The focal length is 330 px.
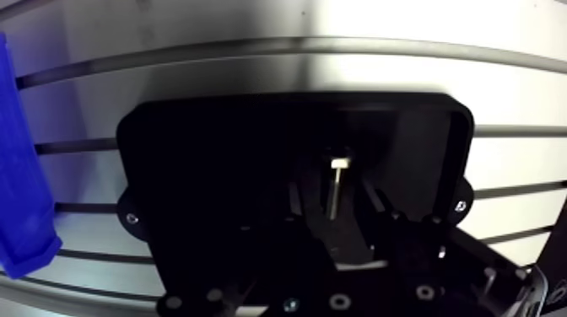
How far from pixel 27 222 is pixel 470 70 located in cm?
30.1

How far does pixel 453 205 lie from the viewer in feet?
0.61

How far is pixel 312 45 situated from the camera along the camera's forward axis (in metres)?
0.16

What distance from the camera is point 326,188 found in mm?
181

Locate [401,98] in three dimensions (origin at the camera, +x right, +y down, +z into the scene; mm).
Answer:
(69, -34, 161)

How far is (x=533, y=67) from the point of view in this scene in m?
0.16

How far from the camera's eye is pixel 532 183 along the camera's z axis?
0.642 feet

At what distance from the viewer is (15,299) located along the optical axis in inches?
10.47

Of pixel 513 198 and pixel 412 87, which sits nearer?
pixel 412 87

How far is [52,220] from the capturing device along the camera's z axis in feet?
0.67

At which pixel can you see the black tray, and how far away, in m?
(212, 169), 0.185 m

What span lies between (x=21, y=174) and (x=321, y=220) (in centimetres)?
20.6

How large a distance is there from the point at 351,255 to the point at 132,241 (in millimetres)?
162

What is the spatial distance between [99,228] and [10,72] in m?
0.13

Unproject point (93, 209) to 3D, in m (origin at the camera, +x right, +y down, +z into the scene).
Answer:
(-0.133, 0.036, 0.214)

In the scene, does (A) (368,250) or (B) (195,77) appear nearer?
(B) (195,77)

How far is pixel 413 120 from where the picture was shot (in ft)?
0.56

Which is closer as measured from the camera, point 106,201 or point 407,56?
point 407,56
